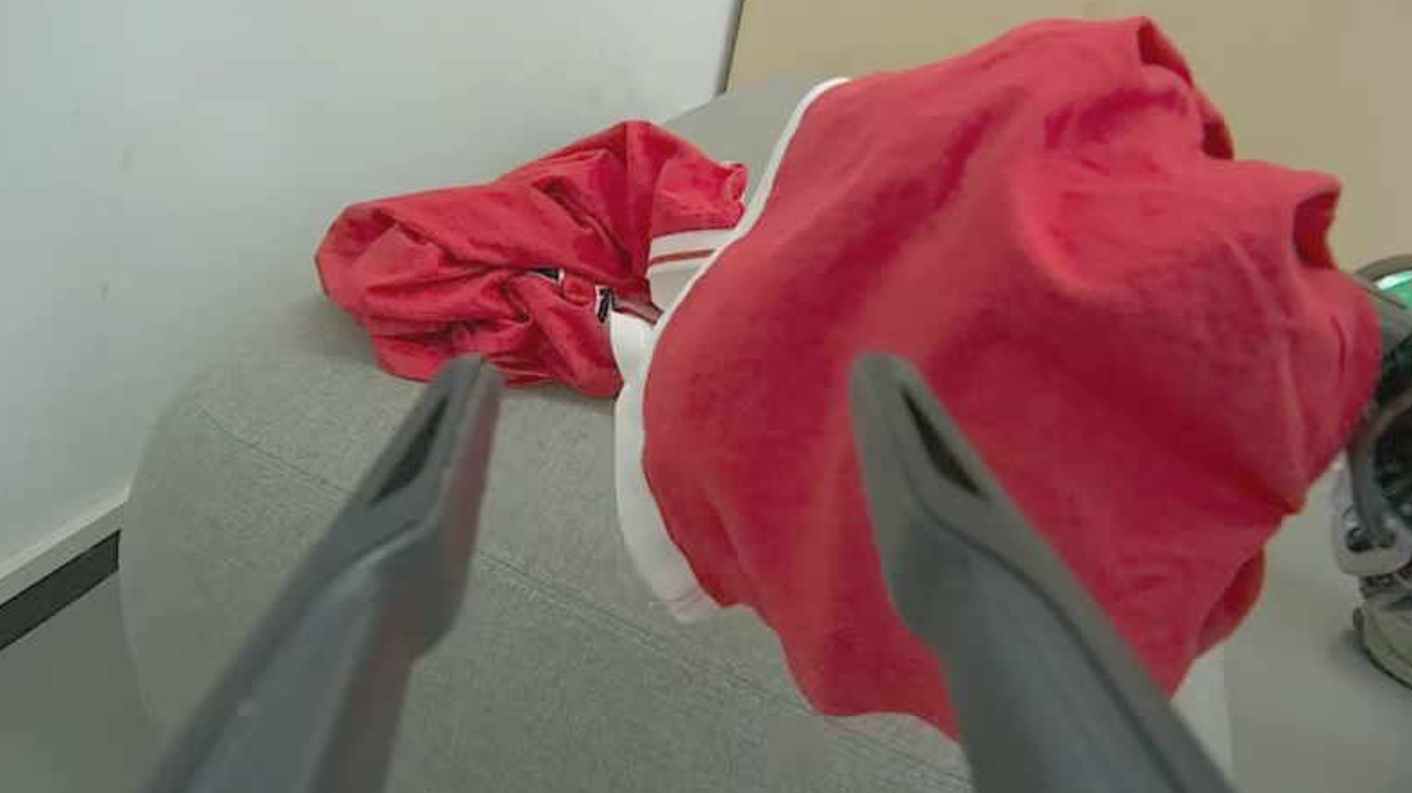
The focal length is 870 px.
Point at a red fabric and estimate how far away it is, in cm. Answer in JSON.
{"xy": [1021, 231], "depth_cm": 15.7}
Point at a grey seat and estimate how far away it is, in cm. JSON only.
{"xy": [624, 779], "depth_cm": 35.5}
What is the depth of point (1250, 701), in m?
0.81
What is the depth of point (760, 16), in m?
1.59
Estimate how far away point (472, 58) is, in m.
0.96
